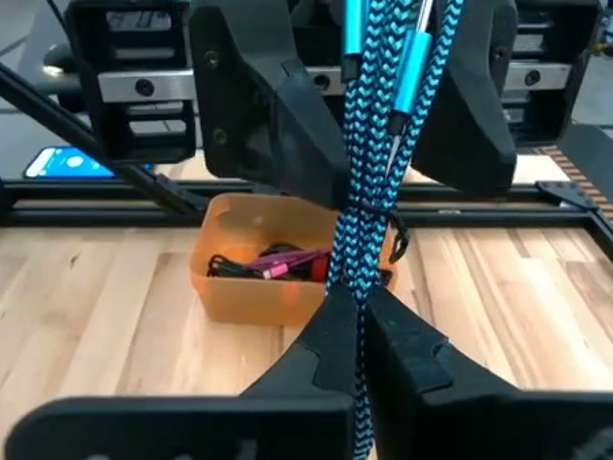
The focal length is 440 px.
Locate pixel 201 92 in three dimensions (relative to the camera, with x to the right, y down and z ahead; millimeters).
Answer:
(-32, -43, 138)

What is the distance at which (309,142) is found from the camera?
10.4 cm

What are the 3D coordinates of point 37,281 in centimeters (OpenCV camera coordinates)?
(-27.4, 5.3, 45.6)

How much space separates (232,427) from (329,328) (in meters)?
0.04

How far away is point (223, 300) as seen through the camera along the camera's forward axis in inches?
15.65

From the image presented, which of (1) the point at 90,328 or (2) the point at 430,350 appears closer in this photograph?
(2) the point at 430,350

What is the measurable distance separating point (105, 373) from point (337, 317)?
35.9cm

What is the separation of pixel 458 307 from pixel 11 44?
3.99 m

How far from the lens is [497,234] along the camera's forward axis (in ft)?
1.78

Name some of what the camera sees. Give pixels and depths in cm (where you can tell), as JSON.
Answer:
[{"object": "maroon cable", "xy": [287, 262]}, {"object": "plugs", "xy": [410, 73], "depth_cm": 9.6}, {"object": "orange bin", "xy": [225, 299], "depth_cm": 39.6}]

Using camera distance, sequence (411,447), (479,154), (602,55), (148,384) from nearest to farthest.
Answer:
1. (411,447)
2. (479,154)
3. (148,384)
4. (602,55)

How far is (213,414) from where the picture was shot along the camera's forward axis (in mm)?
35

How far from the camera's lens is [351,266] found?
0.10 meters

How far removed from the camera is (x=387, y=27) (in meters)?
0.09

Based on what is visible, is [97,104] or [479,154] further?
[97,104]

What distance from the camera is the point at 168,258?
19.24 inches

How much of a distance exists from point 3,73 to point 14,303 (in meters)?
0.22

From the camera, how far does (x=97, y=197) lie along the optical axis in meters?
0.55
